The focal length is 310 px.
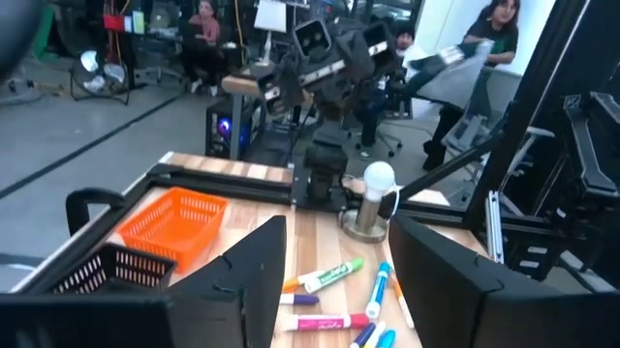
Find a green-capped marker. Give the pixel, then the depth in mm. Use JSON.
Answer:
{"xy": [325, 276], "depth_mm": 490}

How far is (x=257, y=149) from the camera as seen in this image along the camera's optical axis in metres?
2.566

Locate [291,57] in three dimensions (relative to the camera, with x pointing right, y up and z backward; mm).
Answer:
(-28, 161, -422)

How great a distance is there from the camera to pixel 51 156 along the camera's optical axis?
241.5cm

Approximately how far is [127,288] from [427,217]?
595 millimetres

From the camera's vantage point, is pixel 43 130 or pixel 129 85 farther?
pixel 129 85

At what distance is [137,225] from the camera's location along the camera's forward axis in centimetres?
48.9

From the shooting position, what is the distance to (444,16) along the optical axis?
3886 mm

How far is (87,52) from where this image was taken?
362.0 centimetres

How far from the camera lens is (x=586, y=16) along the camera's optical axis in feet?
7.434

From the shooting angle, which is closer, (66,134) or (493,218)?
(493,218)

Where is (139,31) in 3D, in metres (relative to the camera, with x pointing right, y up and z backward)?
(-2.076, 1.759, -3.749)

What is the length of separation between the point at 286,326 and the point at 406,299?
1.208 ft

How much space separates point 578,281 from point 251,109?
2.596 metres

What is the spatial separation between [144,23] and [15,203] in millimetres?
2780

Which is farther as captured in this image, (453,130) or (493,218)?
(453,130)

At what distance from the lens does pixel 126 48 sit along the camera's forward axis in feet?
12.547

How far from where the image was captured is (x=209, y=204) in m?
0.573
